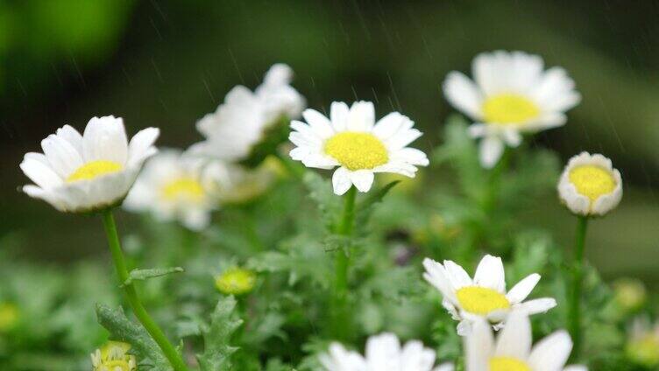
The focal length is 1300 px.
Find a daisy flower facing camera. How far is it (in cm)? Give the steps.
Pixel: (356, 143)
Edge pixels: (289, 136), (424, 154)
Span in the image = √((424 - 289)² + (154 - 136)²) = 136 px
Actual span ≈ 3.2 cm
Depth = focal length × actual span / span in the image = 1300 × 3.2 / 136 = 30.6 cm
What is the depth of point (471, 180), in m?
0.404
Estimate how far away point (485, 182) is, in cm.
40.3
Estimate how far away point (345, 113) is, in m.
0.319
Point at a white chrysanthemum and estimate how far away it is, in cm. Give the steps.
Pixel: (88, 165)
Edge pixels: (24, 186), (159, 132)
Span in the image = √((159 - 24)² + (186 - 132)²) = 145 px
Actual span ≈ 3.2 cm
Depth = focal length × actual span / span in the image = 1300 × 3.2 / 145 = 28.7 cm
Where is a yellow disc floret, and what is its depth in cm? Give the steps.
Pixel: (357, 150)
Edge pixels: (325, 144), (388, 156)
Span in the image = √((388 - 325)² + (156 - 144)²) = 64 px
Actual span ≈ 1.5 cm
Depth = focal length × actual span / span in the image = 1300 × 1.5 / 64 = 30.5 cm
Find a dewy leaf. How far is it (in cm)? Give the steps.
Pixel: (151, 274)
Edge pixels: (124, 283), (181, 268)
Span in the image = √((181 - 124)² + (283 - 268)²) = 59 px
Actual span ≈ 1.3 cm
Depth = focal length × actual span / span in the image = 1300 × 1.3 / 59 = 28.6 cm
